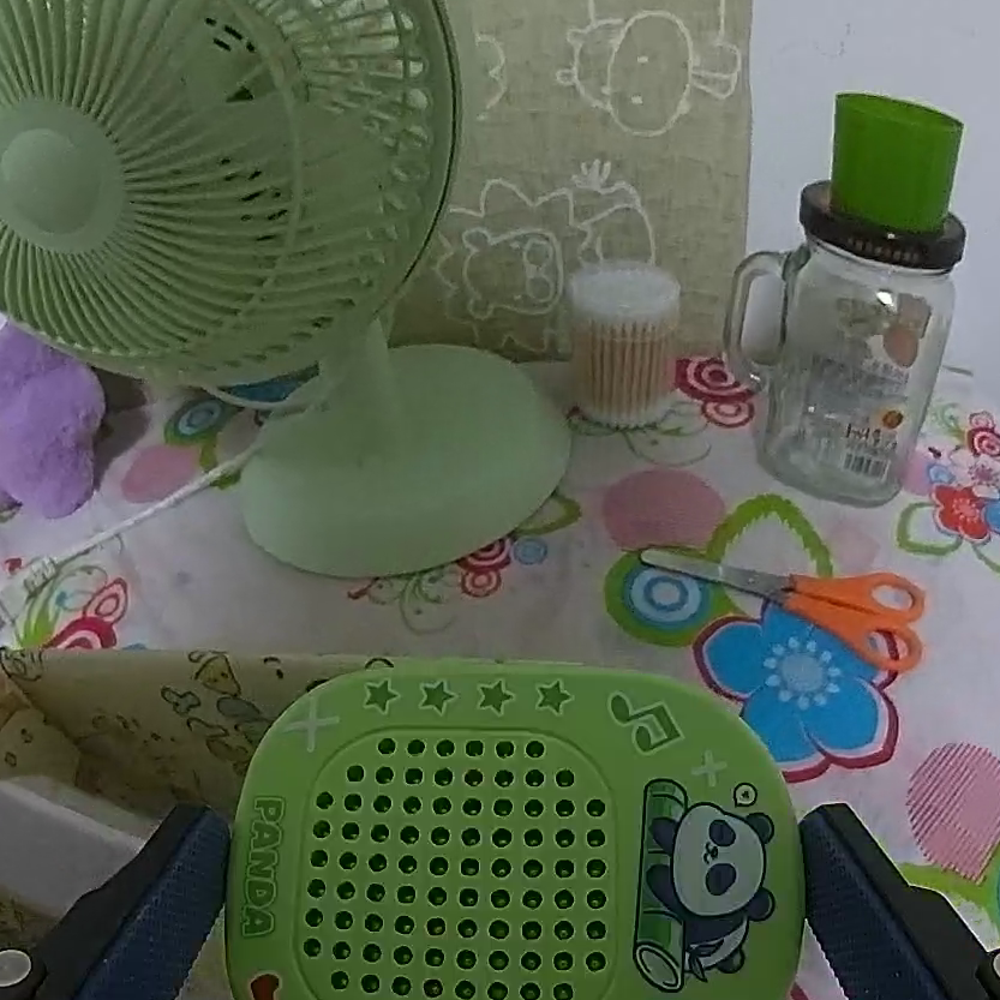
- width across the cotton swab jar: 5.3 cm.
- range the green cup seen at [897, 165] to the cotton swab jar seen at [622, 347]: 16.7 cm.
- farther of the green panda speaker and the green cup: The green cup.
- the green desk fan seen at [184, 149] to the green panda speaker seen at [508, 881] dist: 18.1 cm.
